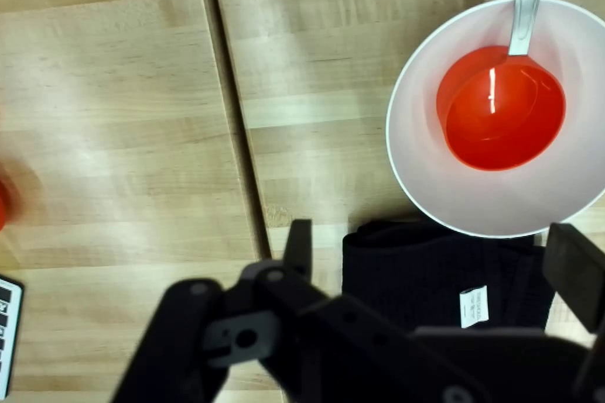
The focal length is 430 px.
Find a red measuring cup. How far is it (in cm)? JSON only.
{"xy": [522, 122], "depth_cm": 36.7}
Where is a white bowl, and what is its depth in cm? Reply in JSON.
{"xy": [504, 203], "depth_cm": 36.6}
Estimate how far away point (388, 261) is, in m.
0.390
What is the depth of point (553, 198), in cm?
35.3
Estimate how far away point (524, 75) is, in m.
0.345
